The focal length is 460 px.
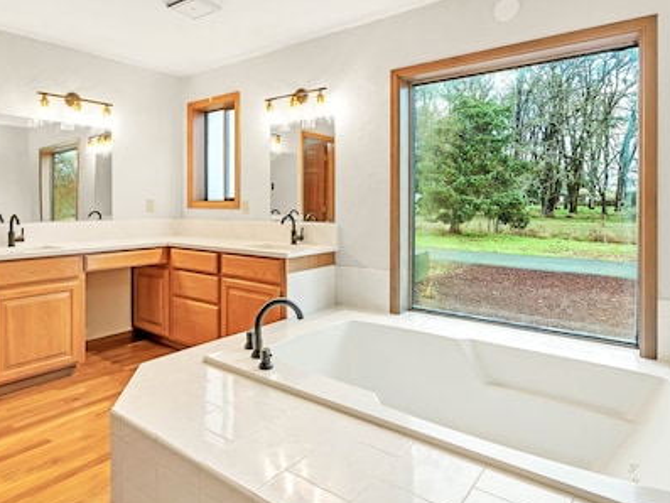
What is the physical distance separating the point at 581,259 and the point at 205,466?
2.27 metres

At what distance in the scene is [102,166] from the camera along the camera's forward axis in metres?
3.56

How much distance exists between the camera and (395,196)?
3.05 m

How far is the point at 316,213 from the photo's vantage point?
3442 millimetres

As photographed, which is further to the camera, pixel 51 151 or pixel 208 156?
pixel 208 156

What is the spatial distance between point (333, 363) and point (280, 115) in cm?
192

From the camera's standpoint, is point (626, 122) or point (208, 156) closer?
point (626, 122)

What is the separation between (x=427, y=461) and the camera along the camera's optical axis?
1324 millimetres

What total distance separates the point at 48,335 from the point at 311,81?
2481mm

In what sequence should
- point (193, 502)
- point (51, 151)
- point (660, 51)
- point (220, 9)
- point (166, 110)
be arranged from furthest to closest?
point (166, 110) > point (51, 151) > point (220, 9) > point (660, 51) > point (193, 502)

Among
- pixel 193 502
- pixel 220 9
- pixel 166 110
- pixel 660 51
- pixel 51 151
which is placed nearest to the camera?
pixel 193 502

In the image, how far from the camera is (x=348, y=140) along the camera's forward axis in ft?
10.5

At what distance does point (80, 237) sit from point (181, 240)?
80 centimetres

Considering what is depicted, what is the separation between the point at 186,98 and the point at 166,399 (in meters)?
3.23

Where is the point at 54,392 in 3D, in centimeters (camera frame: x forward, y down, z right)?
(272, 86, -172)

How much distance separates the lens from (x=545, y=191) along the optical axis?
2.76 meters

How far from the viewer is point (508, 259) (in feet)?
9.60

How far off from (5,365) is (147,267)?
133 cm

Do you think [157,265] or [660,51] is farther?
[157,265]

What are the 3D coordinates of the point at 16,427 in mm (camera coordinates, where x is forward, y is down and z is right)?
(2278, 902, -1644)

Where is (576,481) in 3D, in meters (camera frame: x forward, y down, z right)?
(1.25, 0.54, 0.56)

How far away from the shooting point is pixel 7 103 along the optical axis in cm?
290

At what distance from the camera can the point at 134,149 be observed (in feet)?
12.3
